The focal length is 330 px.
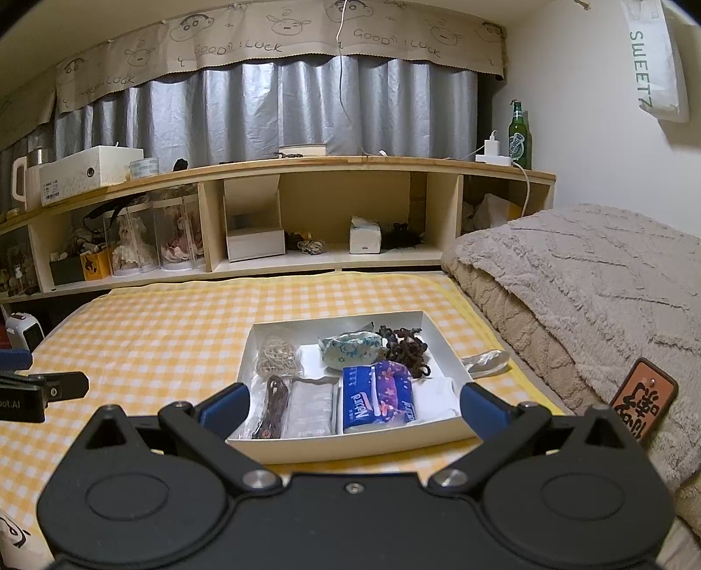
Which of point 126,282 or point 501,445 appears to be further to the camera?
point 126,282

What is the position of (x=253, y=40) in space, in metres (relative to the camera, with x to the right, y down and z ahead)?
(-0.356, -0.894, 0.800)

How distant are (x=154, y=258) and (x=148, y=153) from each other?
409 mm

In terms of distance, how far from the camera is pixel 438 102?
1016 millimetres

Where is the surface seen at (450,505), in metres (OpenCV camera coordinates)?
(0.016, 0.036, 0.048)

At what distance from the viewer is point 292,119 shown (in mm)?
981

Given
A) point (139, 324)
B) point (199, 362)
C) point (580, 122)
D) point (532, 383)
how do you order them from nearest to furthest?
point (532, 383) → point (199, 362) → point (139, 324) → point (580, 122)

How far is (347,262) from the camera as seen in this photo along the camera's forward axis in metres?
0.883

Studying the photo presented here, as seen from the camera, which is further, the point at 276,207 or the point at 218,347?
the point at 276,207

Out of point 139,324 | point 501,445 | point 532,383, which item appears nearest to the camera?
point 501,445

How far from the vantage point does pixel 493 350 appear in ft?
1.747

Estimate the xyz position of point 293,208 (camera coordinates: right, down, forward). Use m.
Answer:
(-0.209, -0.313, 1.028)

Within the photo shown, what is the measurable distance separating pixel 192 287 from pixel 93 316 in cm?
29.1

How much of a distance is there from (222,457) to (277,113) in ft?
3.815

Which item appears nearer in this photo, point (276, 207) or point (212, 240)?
point (212, 240)

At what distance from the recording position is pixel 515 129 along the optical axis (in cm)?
91.7

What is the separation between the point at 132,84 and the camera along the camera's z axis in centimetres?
77.3

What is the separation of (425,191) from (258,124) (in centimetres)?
62.9

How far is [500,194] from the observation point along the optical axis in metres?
1.109

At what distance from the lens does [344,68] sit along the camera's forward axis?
91.4 centimetres

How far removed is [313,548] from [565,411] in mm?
514

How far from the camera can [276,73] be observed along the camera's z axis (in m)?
0.896

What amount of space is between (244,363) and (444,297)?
0.486 metres
